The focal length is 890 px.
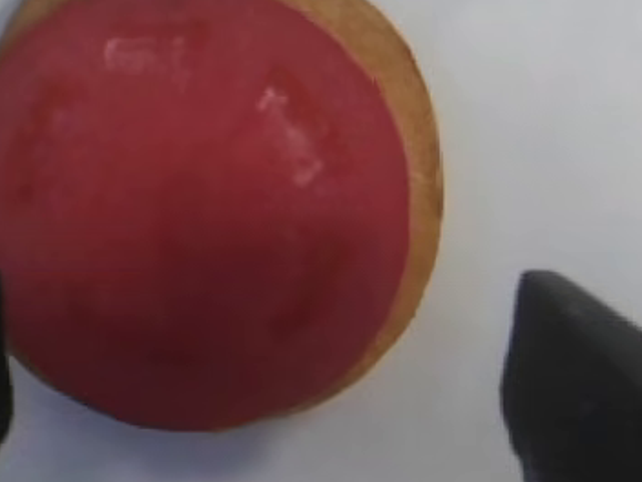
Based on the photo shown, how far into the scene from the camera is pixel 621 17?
18.2 centimetres

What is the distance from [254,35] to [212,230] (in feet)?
0.118

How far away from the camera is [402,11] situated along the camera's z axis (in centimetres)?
17.9

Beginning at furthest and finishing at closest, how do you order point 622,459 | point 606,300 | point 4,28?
point 606,300
point 4,28
point 622,459

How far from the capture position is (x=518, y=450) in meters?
0.123

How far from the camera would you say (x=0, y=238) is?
15.9 cm

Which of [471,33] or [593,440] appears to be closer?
[593,440]

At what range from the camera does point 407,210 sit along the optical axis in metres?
0.166

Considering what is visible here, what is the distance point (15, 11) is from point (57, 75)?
0.019 m

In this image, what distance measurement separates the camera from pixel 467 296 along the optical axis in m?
0.194

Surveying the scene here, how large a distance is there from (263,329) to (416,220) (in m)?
0.035

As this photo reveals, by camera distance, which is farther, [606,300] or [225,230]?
[606,300]

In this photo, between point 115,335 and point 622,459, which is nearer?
point 622,459

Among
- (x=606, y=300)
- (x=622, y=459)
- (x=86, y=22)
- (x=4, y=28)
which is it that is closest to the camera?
(x=622, y=459)

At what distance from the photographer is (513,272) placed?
0.193m

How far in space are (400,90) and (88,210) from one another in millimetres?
61

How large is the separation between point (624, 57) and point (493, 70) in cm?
2.7

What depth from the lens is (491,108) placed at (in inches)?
7.27

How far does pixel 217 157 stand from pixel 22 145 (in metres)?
0.035

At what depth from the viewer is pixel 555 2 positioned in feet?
0.592

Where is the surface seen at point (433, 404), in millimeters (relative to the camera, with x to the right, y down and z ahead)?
(24, 35, 199)

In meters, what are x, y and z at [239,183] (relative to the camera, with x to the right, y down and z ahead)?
(-0.015, -0.010, 0.159)

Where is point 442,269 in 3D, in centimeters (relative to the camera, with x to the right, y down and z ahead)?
(2.6, 0.6, 19.2)
